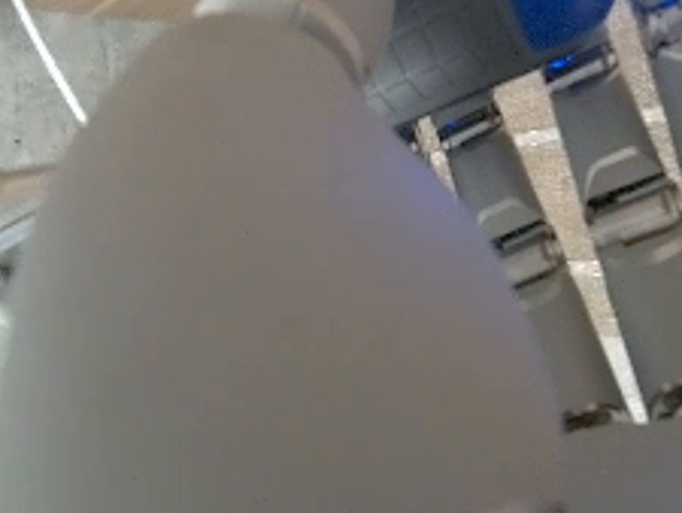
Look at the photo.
1. Quick check: how far is the spot at (x=565, y=183) from the spot at (x=104, y=86) in mm? Roughly is fine.
698
2. If you measured straight from the spot at (x=565, y=317) to the spot at (x=40, y=10) with a ruler, what would you get in mm? Roughly is fine.
961
3. The spot at (x=559, y=295) and the spot at (x=104, y=86): which one is nearer to the camera?
spot at (x=559, y=295)
4. Relative to the camera, is the spot at (x=40, y=10) nearer than the spot at (x=562, y=168)? Write 1 for yes and 0 for no.
0
5. What's the distance to the spot at (x=565, y=317) from the camera position in mm? Roughly is fine.
116
6. What's the distance between the spot at (x=559, y=295) and the spot at (x=641, y=274) in mm? Roughly is fine.
17
7. The spot at (x=565, y=183) is further than the spot at (x=641, y=274) by how much in mm? Roughly is fine.
439
